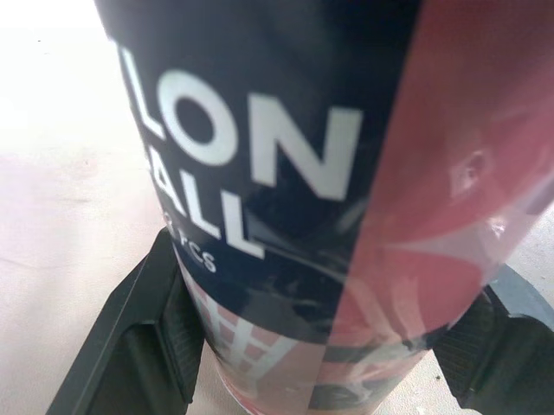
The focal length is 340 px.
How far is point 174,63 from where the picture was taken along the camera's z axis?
0.129 feet

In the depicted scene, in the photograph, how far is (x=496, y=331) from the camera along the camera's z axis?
2.40 inches

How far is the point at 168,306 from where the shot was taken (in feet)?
0.20

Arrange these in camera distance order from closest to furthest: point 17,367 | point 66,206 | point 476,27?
point 476,27, point 17,367, point 66,206

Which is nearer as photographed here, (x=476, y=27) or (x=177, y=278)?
(x=476, y=27)

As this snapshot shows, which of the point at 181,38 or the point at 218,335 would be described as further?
the point at 218,335

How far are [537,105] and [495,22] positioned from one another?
1.3 cm

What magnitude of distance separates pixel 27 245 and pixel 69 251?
0.01 m

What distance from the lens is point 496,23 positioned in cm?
3.1

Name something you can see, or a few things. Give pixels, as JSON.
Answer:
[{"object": "tube", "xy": [286, 173]}]

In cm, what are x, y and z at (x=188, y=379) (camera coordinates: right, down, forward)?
(-1.8, 3.5, 6.8)

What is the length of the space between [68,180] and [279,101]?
14.1 cm

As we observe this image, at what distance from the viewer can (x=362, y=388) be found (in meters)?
0.07

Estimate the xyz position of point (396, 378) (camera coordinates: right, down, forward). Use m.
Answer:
(0.023, 0.034, 0.067)

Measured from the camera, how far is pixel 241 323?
0.188 feet

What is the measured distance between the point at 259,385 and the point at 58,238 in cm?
9.8

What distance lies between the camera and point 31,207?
0.435ft

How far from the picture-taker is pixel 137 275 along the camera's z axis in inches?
2.59
